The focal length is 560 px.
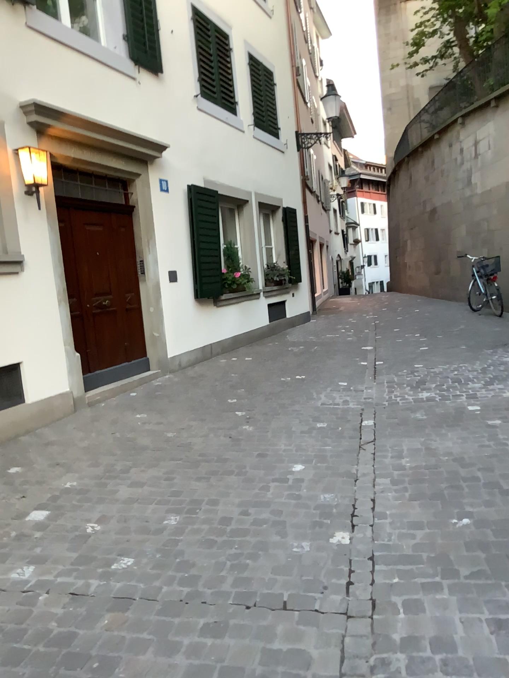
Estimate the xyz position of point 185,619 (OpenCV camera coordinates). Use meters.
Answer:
(-0.26, 1.09, 2.13)

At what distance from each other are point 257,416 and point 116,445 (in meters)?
1.22

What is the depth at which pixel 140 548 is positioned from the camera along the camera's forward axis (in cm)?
269

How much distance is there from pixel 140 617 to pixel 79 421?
2.97 metres

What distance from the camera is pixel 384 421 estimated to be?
4410mm

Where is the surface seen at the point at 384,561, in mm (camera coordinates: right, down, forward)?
(568, 997, 2439)

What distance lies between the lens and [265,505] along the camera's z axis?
308 cm

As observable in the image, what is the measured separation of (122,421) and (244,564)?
259 cm

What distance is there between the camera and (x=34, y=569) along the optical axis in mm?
2559

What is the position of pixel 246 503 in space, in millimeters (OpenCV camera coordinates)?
(-38, 955, 3129)

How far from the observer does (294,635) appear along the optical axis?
202cm

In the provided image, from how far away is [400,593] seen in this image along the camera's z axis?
2.20 meters

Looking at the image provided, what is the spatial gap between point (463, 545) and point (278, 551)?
2.71 feet

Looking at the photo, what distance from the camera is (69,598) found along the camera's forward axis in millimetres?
2312

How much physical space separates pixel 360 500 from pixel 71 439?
94.4 inches

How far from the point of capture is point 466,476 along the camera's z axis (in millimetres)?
3191

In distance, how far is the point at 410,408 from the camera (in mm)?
4664
